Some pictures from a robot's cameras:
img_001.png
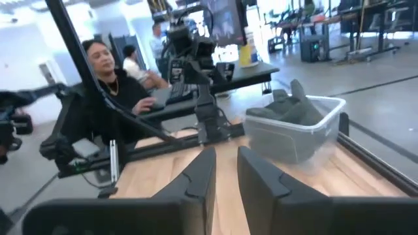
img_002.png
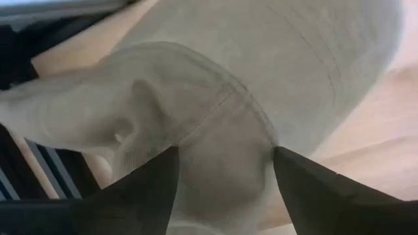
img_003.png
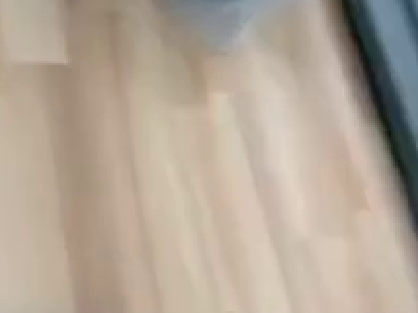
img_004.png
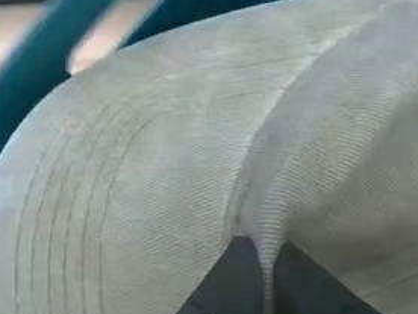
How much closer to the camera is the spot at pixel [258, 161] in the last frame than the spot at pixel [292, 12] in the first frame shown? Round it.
190 in

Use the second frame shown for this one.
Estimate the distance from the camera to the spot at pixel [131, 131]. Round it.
5 in

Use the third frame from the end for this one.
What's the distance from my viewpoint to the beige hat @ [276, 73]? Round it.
5 in

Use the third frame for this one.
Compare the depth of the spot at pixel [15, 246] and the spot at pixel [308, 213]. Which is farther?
The spot at pixel [308, 213]

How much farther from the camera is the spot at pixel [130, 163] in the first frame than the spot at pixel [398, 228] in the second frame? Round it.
31 in

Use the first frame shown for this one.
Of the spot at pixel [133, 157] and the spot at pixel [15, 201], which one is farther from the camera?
The spot at pixel [15, 201]

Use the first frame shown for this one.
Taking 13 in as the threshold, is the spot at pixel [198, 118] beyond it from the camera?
Yes

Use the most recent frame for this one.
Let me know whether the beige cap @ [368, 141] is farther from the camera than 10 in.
No

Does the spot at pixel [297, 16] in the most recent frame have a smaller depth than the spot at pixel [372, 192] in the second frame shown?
No

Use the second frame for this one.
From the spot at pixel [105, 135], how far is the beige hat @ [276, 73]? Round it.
4 in

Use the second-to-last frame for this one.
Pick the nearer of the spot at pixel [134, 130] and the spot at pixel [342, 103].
The spot at pixel [134, 130]

